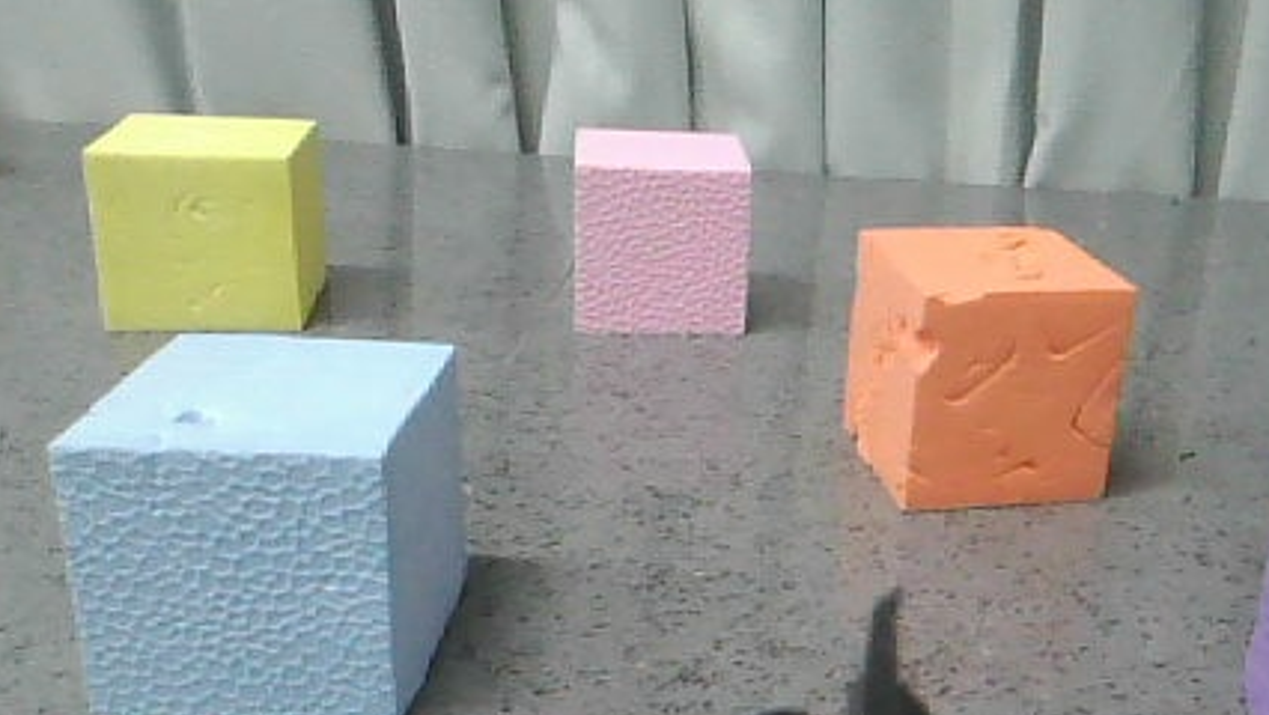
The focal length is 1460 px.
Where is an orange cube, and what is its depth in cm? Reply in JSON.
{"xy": [987, 329], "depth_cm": 37.7}
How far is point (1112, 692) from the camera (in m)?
0.317
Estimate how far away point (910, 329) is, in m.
0.383
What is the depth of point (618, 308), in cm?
51.1
